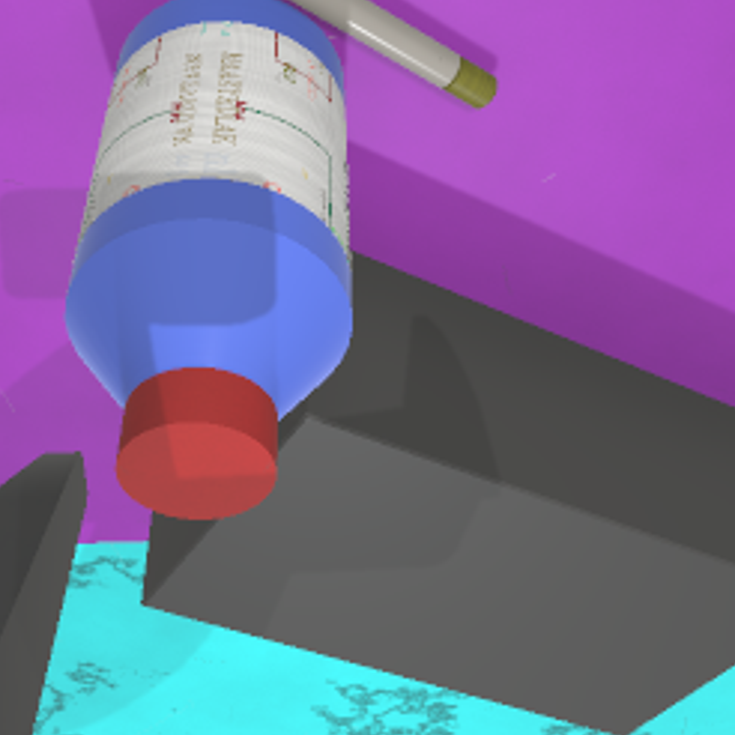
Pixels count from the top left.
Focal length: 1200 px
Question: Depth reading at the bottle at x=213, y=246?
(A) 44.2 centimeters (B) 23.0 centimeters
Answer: (B) 23.0 centimeters

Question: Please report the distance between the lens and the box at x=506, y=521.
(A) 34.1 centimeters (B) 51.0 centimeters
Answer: (A) 34.1 centimeters

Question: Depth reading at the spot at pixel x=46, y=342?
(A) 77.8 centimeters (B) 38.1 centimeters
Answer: (B) 38.1 centimeters

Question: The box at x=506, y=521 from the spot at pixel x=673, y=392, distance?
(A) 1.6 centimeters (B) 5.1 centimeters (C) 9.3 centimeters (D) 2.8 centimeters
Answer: (C) 9.3 centimeters

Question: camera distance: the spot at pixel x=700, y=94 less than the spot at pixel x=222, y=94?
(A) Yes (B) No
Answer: (B) No

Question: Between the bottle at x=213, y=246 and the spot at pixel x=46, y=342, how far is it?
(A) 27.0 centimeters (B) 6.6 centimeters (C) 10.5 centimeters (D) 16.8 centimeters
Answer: (D) 16.8 centimeters

